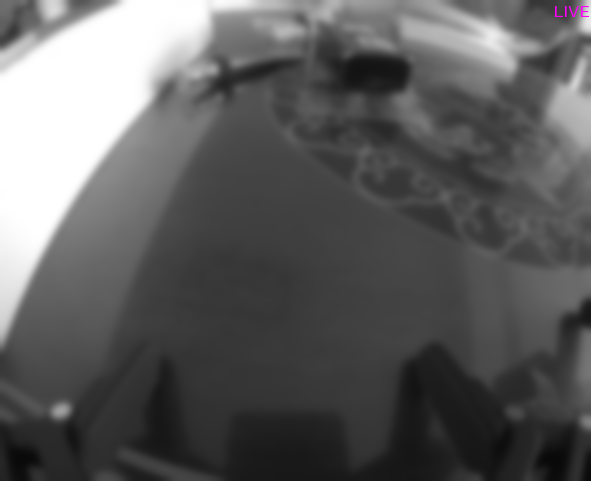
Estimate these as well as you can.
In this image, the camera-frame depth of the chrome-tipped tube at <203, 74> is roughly 23 cm.
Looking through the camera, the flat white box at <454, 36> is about 36 cm away.
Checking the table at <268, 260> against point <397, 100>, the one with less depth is the table at <268, 260>.
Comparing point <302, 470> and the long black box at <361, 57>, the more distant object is the long black box at <361, 57>.
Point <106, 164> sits 18 cm from the camera.
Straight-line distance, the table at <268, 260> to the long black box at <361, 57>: 17 cm.
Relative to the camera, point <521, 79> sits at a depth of 35 cm.
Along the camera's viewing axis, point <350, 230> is 15 cm out.
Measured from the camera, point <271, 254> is 14 cm away.
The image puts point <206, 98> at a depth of 23 cm.
